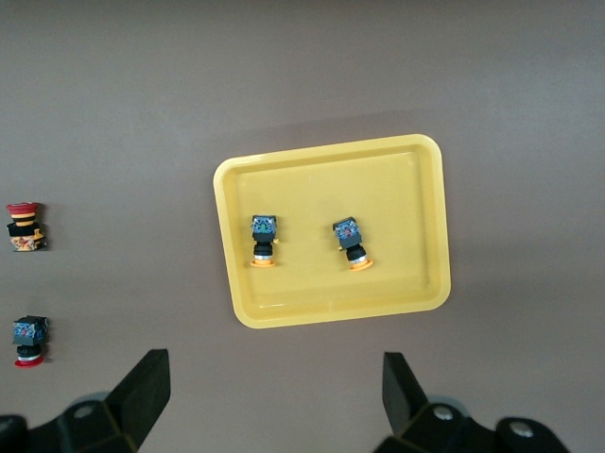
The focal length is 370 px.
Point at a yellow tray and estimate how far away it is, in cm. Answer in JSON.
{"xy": [403, 188], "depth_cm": 55.9}
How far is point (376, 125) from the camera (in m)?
0.547
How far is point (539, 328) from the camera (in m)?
0.582
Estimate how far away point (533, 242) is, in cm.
56.3
